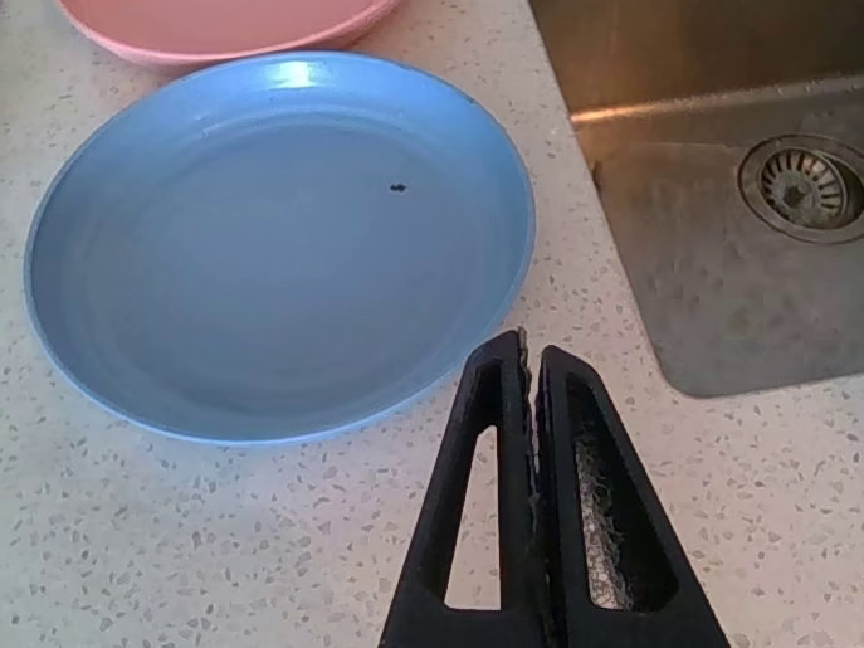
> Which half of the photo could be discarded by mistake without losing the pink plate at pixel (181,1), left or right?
Right.
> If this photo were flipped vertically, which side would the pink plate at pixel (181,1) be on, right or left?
Left.
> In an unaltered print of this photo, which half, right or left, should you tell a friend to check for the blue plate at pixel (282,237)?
Left.
